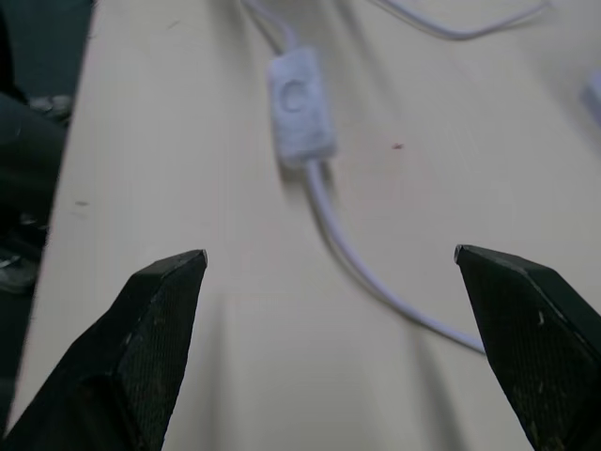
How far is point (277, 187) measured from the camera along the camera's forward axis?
0.179 m

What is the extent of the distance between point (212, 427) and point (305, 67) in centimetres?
15.4

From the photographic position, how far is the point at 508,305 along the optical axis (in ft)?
0.258

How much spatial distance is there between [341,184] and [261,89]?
7.5 cm

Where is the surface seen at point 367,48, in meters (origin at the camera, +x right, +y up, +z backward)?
(0.047, 0.117, -0.243)

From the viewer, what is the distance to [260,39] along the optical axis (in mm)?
230

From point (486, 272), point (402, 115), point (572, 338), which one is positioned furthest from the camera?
point (402, 115)

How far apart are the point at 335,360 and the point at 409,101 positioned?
0.160m

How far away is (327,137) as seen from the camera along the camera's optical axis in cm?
15.7

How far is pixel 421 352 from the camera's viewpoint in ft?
0.495

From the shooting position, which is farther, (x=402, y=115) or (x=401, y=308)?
(x=402, y=115)

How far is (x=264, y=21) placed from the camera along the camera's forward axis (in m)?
0.239

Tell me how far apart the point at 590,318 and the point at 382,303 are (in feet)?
0.321

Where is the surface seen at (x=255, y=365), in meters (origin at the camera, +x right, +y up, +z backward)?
(-0.015, -0.053, -0.139)

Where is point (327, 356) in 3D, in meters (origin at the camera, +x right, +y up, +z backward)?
(0.012, -0.051, -0.145)

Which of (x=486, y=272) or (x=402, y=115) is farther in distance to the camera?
(x=402, y=115)

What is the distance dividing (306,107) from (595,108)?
220 millimetres

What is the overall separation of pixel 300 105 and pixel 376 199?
0.059m

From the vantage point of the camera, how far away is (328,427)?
0.132 m

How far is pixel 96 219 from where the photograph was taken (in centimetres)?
16.3

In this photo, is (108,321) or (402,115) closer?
(108,321)

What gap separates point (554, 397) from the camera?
0.213 ft

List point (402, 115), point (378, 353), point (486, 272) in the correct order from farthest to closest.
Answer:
point (402, 115), point (378, 353), point (486, 272)
